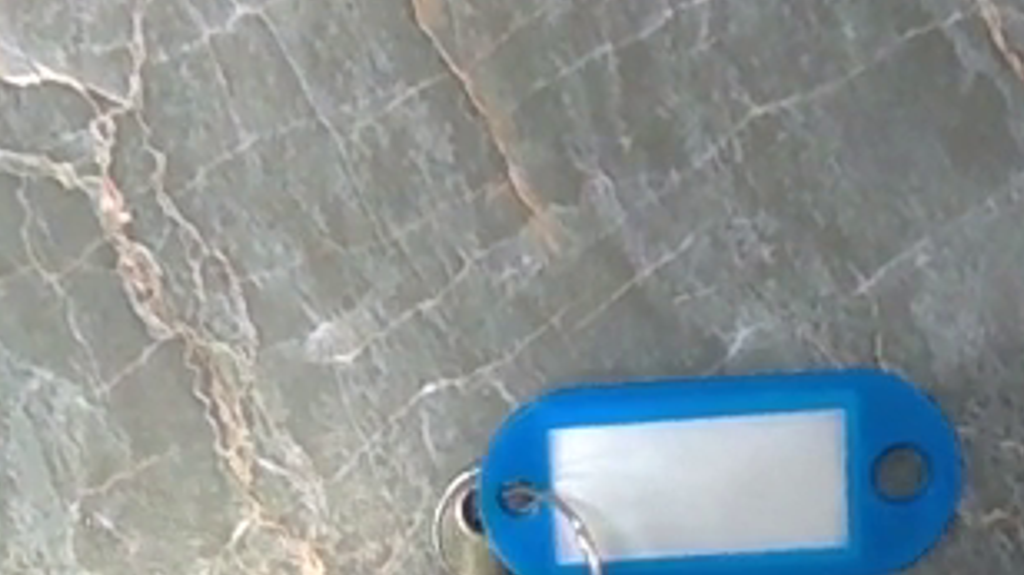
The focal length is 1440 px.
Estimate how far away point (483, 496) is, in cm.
14.6
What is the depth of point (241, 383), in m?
0.149
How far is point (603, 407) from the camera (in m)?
0.143
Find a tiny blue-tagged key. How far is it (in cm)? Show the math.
Location: (746, 483)
Edge pixels: (480, 499), (958, 470)
Span in the image = √((958 − 480)² + (499 − 470)²) = 479 px
Actual span ≈ 4.8 cm
Depth = focal length × actual span ÷ span in the image = 1440 × 4.8 ÷ 479 = 14.4 cm
